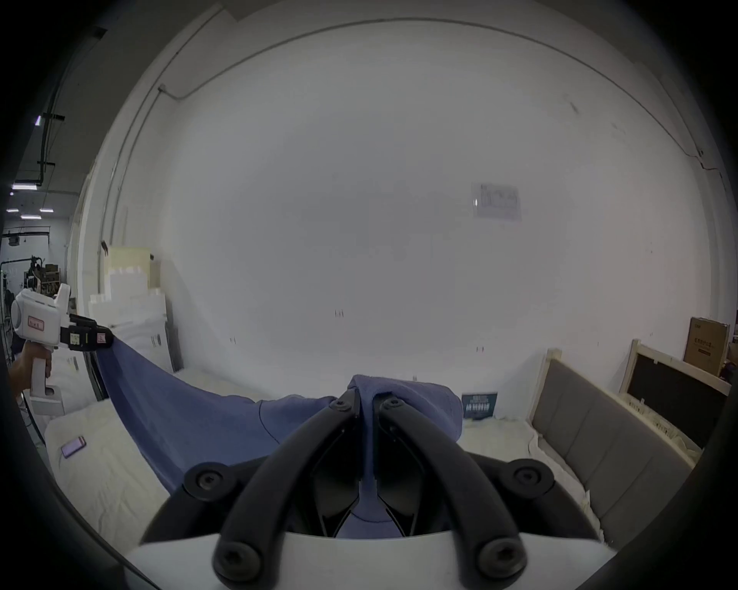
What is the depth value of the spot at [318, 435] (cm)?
6.4 centimeters.
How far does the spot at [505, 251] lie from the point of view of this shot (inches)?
I'd estimate 31.3 inches.
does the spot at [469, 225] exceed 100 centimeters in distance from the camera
No
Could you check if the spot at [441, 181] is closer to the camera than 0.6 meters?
No
